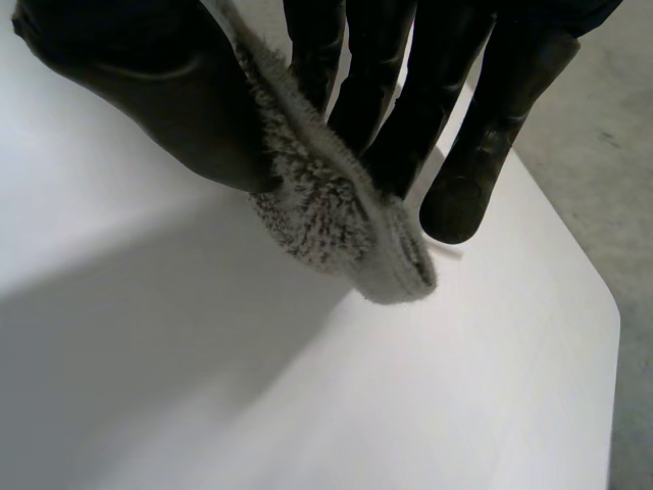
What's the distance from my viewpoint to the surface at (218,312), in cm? 20.8 cm
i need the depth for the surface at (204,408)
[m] 0.184 m
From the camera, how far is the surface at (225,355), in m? 0.200 m
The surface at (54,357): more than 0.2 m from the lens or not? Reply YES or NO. NO
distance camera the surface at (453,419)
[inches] 10.7 in
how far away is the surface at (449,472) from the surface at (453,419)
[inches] 1.3 in
